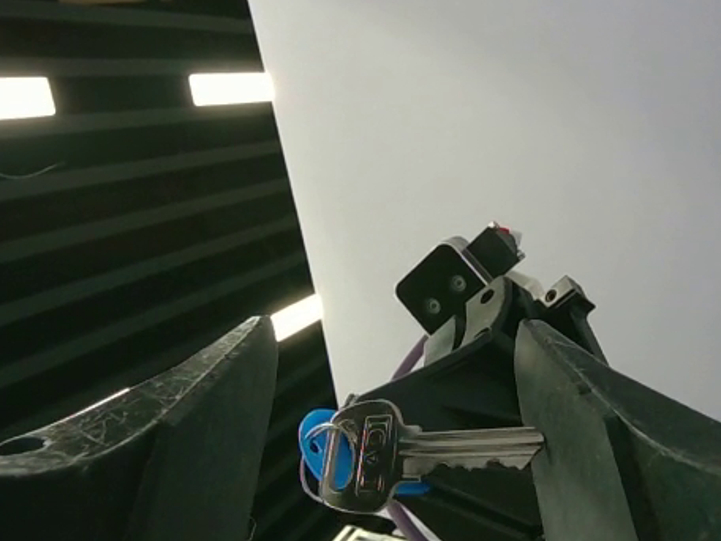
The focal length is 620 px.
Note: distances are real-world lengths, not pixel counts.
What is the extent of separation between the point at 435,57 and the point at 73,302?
2590 mm

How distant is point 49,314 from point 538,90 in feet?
8.742

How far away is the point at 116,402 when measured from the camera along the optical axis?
95 mm

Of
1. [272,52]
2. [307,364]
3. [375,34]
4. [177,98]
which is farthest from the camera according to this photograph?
[307,364]

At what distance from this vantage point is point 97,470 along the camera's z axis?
0.064 meters

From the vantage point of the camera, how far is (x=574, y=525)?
9.7 cm

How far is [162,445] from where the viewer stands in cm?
7.9

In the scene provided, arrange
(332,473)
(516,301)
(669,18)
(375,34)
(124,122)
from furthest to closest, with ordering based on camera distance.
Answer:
1. (124,122)
2. (375,34)
3. (669,18)
4. (516,301)
5. (332,473)

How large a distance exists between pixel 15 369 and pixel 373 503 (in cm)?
289.8

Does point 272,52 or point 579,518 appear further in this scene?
point 272,52

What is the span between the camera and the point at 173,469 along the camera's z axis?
0.083 m

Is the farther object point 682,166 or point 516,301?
point 682,166

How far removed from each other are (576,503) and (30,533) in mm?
76

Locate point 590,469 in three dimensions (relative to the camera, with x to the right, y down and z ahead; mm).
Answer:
(34, 29, 89)

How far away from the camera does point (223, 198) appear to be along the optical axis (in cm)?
334.9

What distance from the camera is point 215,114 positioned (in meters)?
3.248

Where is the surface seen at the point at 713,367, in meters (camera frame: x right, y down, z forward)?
(0.337, 0.093, 0.570)

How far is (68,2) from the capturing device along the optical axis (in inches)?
103.94

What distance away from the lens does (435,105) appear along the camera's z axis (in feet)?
2.142

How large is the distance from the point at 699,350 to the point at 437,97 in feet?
1.196

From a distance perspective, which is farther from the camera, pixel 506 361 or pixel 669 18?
pixel 669 18

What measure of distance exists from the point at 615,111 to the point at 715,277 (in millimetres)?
178

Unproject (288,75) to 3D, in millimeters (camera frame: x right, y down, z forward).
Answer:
(-86, -237, 757)
